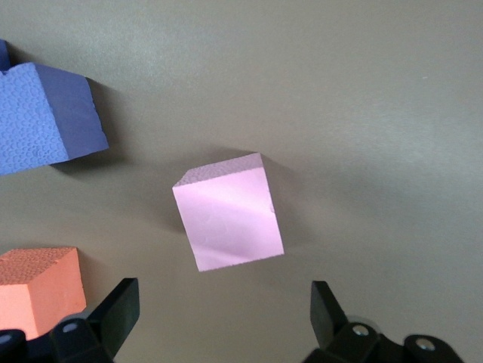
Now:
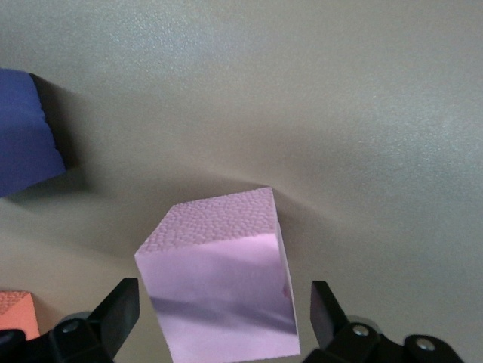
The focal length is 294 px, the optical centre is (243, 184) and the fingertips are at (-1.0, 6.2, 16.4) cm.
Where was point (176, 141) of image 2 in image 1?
[191, 122]
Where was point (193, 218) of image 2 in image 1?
[207, 171]
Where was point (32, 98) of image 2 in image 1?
[87, 94]
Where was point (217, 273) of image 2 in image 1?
[226, 197]
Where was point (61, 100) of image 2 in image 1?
[107, 96]
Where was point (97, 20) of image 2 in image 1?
[136, 39]
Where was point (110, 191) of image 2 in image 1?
[142, 162]
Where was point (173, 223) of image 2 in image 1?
[192, 175]
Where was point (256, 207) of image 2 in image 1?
[249, 161]
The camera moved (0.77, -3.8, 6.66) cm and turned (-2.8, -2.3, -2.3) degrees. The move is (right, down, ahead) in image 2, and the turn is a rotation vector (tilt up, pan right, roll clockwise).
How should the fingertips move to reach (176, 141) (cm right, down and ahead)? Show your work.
Same point in image 1: (191, 122)
Lens distortion: small
Without the rotation = (191, 122) rotated by (2.8, 2.3, 2.3) degrees = (205, 105)
Disparity in y = 105 - 141 = -36 px
Pixels from centre = 105 - 184 = -79 px
Depth = (focal length × move down - pixels from centre × move ahead) / disparity = (294 × (-3.8) - (-79) × 6.66) / (-36) = (-1117.2 - (-526.14)) / (-36) = -591.06 / (-36) = 16.4 cm
Right of the camera = (x - centre x) × depth / focal length = (176 - 243) × 16.4 / 294 = -3.7 cm
Down from the camera = (y - centre y) × depth / focal length = (141 - 184) × 16.4 / 294 = -2.4 cm
Offset = (right, down, depth) - fingertips = (-3.7, -2.4, 16.4) - (-1.0, 6.2, 16.4) = (-2.7, -8.6, 0.0) cm
Is that point where the fingertips would close? no
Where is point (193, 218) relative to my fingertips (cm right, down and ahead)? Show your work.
Same point in image 1: (207, 171)
Lens distortion: small
Without the rotation = (207, 171) rotated by (2.8, 2.3, 2.3) degrees = (220, 155)
Disparity in y = 155 - 218 = -63 px
Pixels from centre = 155 - 184 = -29 px
Depth = (focal length × move down - pixels from centre × move ahead) / disparity = (294 × (-3.8) - (-29) × 6.66) / (-63) = (-1117.2 - (-193.14)) / (-63) = -924.06 / (-63) = 14.7 cm
Right of the camera = (x - centre x) × depth / focal length = (193 - 243) × 14.7 / 294 = -2.5 cm
Down from the camera = (y - centre y) × depth / focal length = (218 - 184) × 14.7 / 294 = 1.7 cm
Offset = (right, down, depth) - fingertips = (-2.5, 1.7, 14.7) - (-1.0, 6.2, 16.4) = (-1.5, -4.5, -1.7) cm
Is that point where the fingertips would close? no
